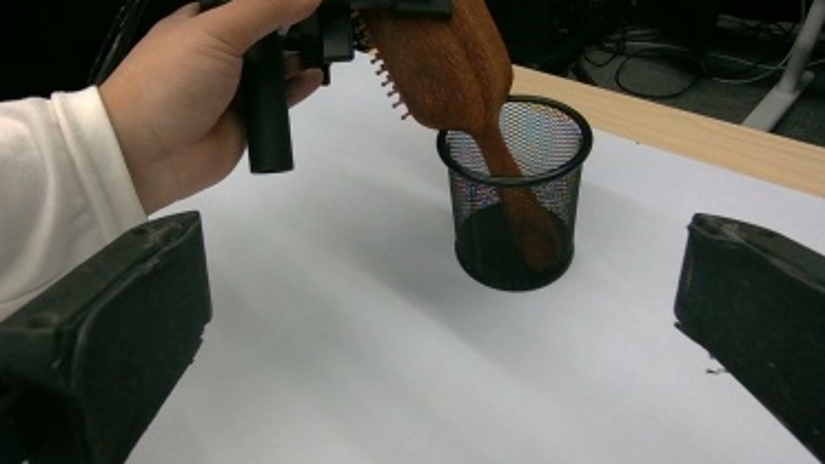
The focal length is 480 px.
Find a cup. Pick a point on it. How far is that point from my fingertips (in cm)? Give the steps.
Where the fingertips would meet: pixel (436, 224), depth ~ 11.2 cm
Cup: pixel (515, 212), depth ~ 27.5 cm
Ahead = object depth - fingertip depth = 27.5 - 11.2 = 16.3 cm
Right of the fingertips ~ 5.8 cm
Down from the fingertips ~ 0.2 cm
Total distance = sqrt(ahead**2 + right**2 + down**2) = sqrt(16.3**2 + 5.8**2 + 0.2**2) = 17.3 cm
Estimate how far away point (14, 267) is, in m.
0.195
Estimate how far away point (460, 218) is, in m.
0.308
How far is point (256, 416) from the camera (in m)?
0.282
